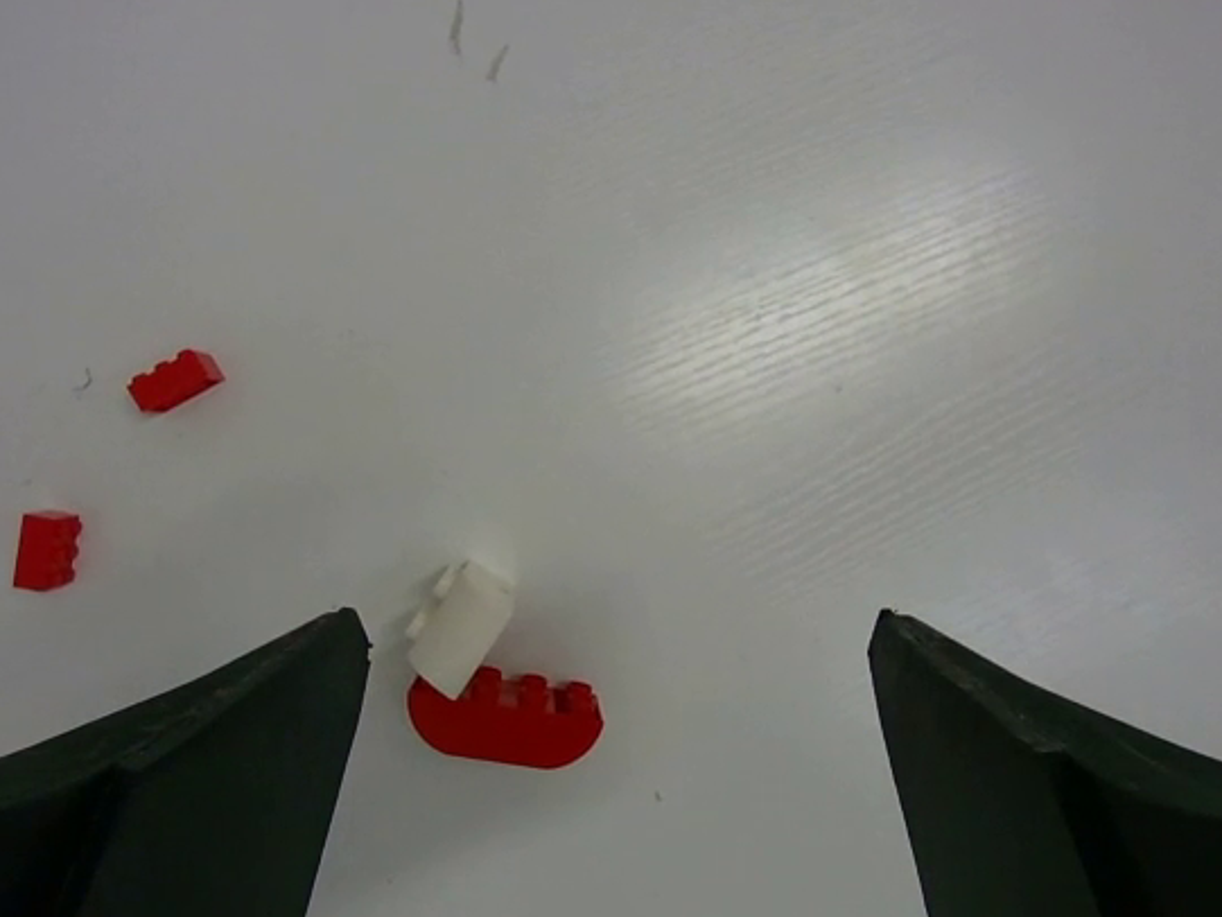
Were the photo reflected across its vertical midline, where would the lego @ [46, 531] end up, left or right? right
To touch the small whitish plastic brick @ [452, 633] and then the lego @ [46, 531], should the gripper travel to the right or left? left
